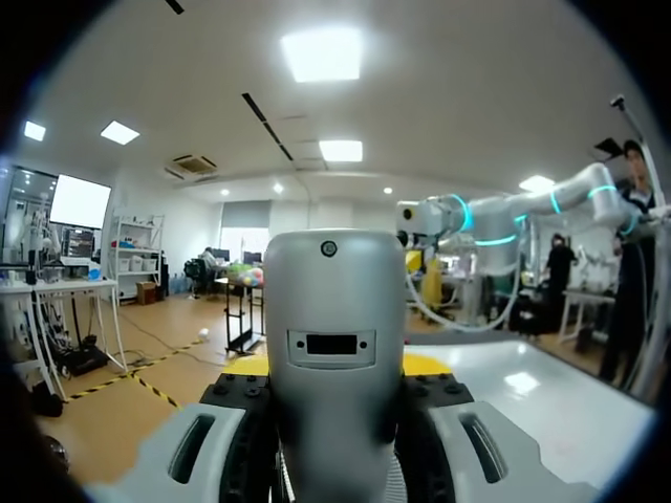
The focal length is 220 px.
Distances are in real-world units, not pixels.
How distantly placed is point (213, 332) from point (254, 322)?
0.649m

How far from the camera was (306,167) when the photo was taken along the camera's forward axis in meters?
3.709

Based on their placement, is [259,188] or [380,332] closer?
[380,332]

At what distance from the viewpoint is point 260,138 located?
8.664 feet

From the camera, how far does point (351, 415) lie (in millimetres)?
64

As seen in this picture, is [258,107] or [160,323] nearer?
[258,107]

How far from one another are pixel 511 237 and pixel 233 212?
5815 mm

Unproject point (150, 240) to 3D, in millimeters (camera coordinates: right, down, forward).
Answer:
(-3904, -392, 3296)

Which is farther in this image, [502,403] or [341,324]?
[502,403]

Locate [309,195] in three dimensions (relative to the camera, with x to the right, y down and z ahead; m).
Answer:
(-0.706, -1.453, 4.857)

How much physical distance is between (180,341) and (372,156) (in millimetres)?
3648

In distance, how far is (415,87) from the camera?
1.570 meters

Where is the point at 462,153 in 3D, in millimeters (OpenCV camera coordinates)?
(1788, -1559, 2638)

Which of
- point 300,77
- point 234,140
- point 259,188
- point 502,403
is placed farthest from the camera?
point 259,188

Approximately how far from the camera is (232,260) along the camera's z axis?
509.6 centimetres

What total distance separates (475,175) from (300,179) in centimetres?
327.0

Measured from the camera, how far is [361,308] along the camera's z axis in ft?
0.219

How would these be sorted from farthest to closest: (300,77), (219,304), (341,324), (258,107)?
(219,304)
(258,107)
(300,77)
(341,324)

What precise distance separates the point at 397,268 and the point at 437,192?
4.799 m

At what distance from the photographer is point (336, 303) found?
6.6cm

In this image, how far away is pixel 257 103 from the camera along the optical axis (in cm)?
184.4

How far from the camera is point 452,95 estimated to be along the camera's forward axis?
1556 mm

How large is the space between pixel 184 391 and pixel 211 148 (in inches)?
126.57
